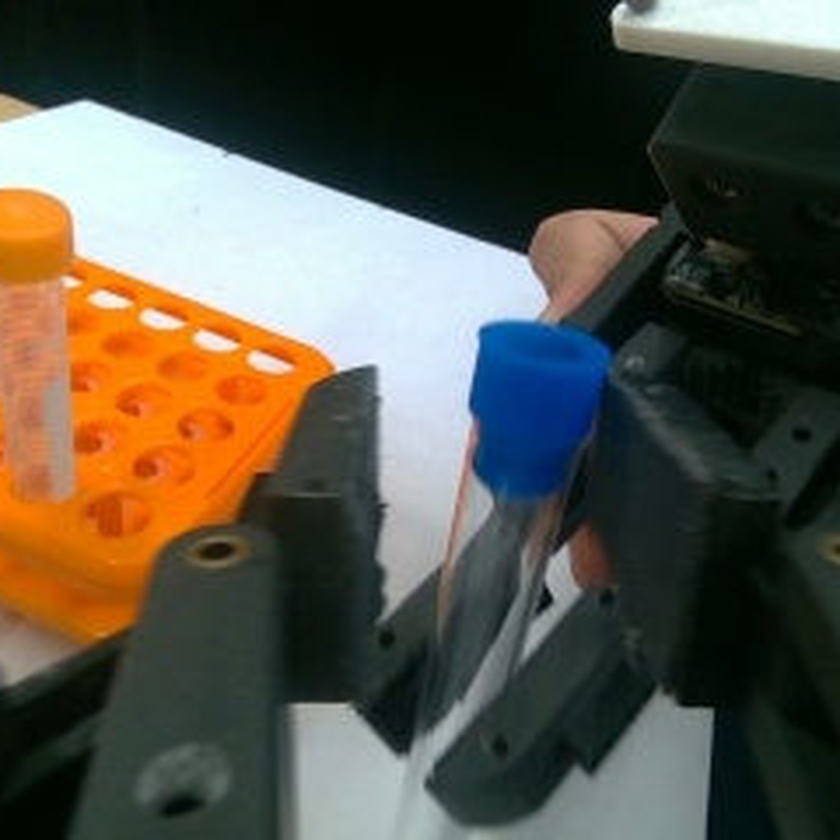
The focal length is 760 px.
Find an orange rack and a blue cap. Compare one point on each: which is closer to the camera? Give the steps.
Orange rack: pixel (190, 383), depth: about 25.4 cm
Blue cap: pixel (540, 358), depth: about 9.4 cm
Compare the depths: 9.4 < 25.4
Answer: blue cap
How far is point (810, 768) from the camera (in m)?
0.07
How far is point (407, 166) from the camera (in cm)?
112.3
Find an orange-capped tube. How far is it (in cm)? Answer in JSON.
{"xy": [15, 218], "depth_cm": 15.3}
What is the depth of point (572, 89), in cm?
96.9
